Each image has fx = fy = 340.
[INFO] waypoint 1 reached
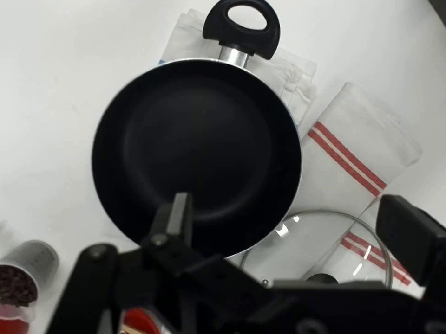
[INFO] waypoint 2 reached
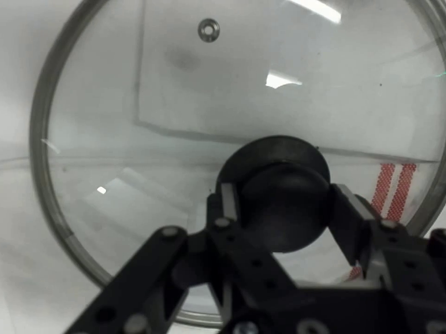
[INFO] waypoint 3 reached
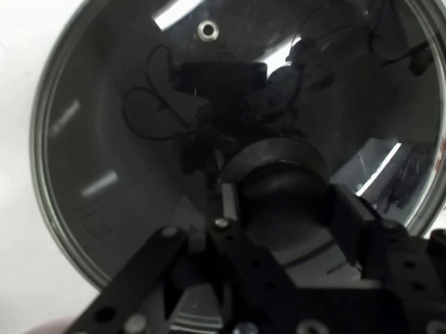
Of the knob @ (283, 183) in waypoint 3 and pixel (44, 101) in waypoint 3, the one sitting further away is pixel (44, 101) in waypoint 3.
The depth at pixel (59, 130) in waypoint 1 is 48.9 centimeters.
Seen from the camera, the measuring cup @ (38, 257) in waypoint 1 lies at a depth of 48.4 centimeters.
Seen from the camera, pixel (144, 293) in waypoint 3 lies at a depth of 9.0 centimeters.
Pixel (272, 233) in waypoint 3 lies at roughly 16.5 centimeters from the camera.
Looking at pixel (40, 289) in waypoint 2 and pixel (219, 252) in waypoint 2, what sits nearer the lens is pixel (219, 252) in waypoint 2.
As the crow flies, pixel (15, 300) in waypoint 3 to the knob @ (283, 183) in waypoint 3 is 32.1 centimeters.
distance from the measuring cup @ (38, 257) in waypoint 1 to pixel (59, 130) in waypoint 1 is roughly 18.5 centimeters
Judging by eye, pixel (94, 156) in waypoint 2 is 21.1 centimeters from the camera.
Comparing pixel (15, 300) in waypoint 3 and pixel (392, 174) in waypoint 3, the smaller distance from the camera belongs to pixel (392, 174) in waypoint 3.
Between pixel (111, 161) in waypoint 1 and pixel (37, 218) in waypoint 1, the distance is 17.8 centimeters.
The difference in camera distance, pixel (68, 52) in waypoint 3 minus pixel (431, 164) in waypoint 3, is -3.2 centimeters.
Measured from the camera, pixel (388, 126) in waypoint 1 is 50.2 centimeters away.
